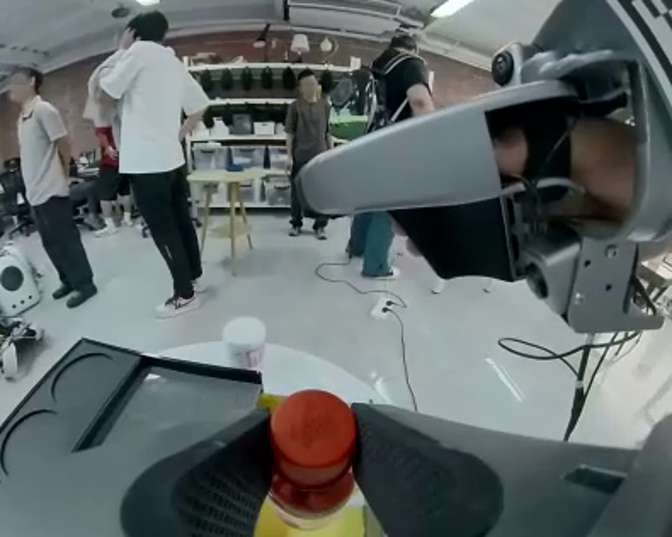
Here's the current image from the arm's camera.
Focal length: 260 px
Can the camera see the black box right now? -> yes
